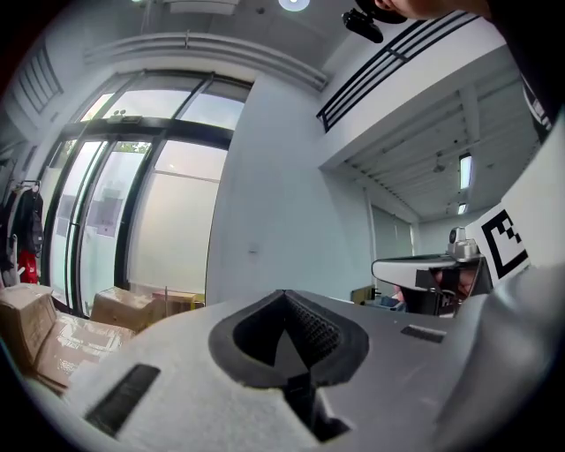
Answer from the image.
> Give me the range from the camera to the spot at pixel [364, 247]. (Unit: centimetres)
around 186.9 centimetres
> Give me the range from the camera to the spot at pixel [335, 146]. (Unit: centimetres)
around 145.2 centimetres
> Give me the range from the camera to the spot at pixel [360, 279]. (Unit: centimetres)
around 168.5 centimetres
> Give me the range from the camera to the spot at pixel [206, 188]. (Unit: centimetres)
around 134.9 centimetres
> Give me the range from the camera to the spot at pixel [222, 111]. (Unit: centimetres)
around 161.1 centimetres
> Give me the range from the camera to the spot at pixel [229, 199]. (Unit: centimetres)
around 112.9 centimetres
